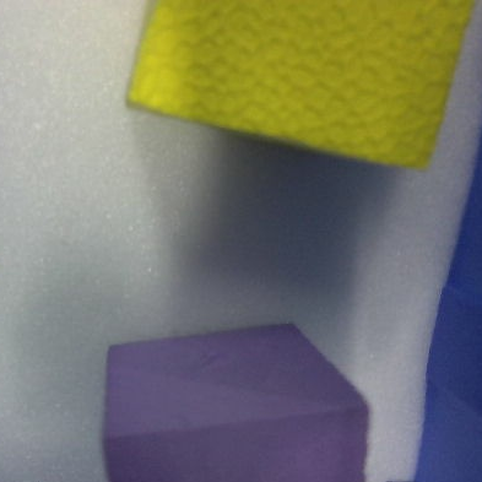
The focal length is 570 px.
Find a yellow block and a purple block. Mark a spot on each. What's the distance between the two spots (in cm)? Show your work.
Yellow block: at (339, 76), depth: about 10.4 cm
Purple block: at (236, 432), depth: about 12.6 cm
Offset across the image: about 7.2 cm
Depth offset = 12.6 - 10.4 = 2.2 cm
Total distance = sqrt(offset across the image^2 + depth offset^2) = sqrt(7.2^2 + 2.2^2) = 7.5 cm
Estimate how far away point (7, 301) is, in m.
0.176
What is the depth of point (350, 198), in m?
0.173
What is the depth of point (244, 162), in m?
0.169
